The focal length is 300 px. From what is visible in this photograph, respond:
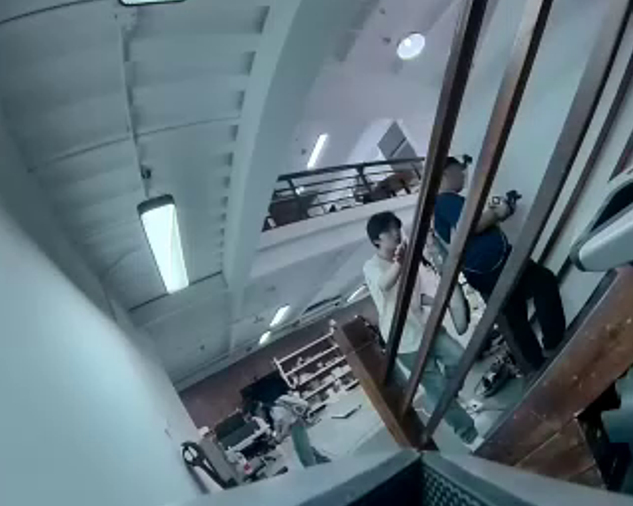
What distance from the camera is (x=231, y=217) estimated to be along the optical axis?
8.414ft

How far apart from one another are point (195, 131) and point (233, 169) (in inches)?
18.16

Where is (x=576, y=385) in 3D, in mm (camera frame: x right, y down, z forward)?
(830, 421, 665)

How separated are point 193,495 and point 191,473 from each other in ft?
1.21

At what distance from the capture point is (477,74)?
86.31 inches

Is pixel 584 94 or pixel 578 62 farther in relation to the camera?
pixel 578 62

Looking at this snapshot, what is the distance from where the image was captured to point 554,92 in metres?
1.69

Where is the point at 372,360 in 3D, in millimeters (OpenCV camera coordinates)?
(296, 608, 1618)

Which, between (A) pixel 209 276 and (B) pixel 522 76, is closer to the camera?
(B) pixel 522 76

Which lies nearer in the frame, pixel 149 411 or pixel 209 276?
pixel 149 411

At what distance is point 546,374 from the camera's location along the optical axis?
0.76 metres

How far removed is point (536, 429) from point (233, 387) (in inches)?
249.74

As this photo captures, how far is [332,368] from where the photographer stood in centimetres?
606.9

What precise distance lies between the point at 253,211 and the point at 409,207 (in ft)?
10.50

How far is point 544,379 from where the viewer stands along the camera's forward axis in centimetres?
77.3

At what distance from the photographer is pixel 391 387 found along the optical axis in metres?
1.57

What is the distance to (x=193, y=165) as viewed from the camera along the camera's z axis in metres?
1.98

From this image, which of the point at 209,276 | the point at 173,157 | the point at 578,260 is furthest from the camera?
the point at 209,276

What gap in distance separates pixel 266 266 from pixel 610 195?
371.9 centimetres

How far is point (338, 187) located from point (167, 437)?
4097 mm

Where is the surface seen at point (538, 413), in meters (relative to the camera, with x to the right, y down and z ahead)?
(0.819, 0.606, 0.814)

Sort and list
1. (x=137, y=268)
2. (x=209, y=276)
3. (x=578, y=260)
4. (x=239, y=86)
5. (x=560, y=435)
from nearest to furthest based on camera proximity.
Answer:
(x=578, y=260) < (x=560, y=435) < (x=239, y=86) < (x=137, y=268) < (x=209, y=276)

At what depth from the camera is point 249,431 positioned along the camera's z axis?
17.587 feet
